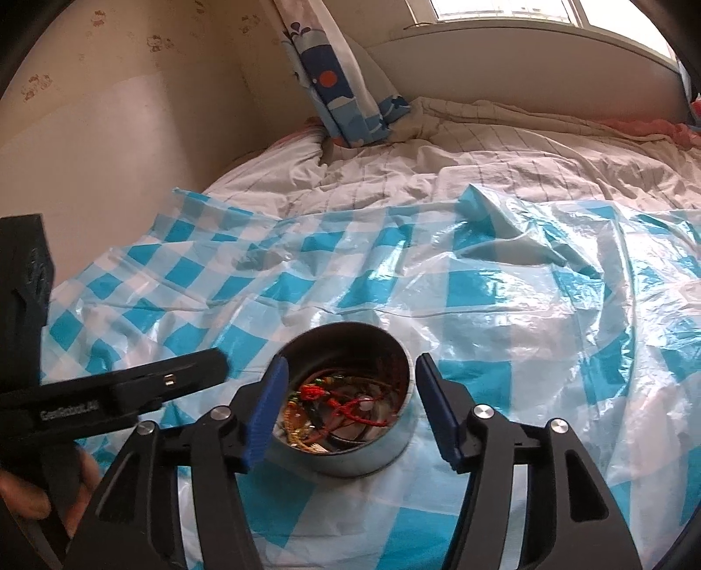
The distance between the lens and point (180, 180) is 71 centimetres.
The depth of point (546, 139) is 42 centimetres.
Looking through the camera, point (243, 250) is about 44 centimetres away.
Point (258, 185) lies at roughly 57 centimetres from the camera.
Out of point (544, 279) and point (357, 187), the one further from the camera is point (357, 187).
Point (453, 149) sits 63 centimetres from the camera.
